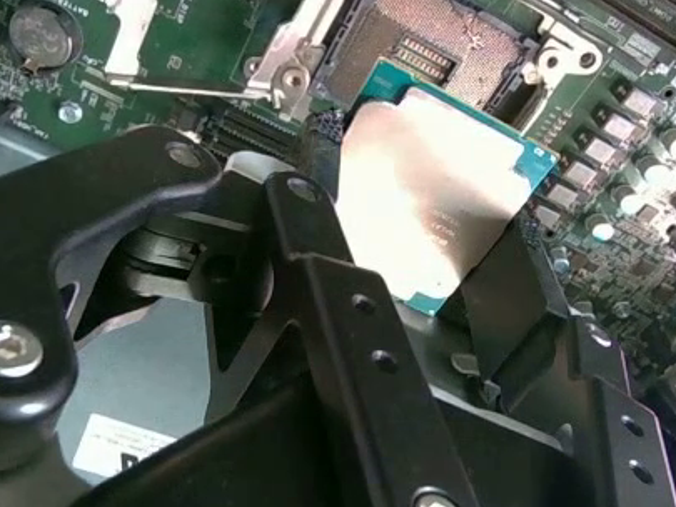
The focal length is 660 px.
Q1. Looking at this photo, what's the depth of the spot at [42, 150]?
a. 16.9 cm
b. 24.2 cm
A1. b. 24.2 cm

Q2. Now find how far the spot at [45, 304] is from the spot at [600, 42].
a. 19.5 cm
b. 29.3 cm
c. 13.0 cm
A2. a. 19.5 cm

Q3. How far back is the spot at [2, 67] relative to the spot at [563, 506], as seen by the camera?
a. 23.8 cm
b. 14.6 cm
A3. b. 14.6 cm

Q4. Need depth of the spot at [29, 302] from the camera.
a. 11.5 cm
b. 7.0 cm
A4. b. 7.0 cm

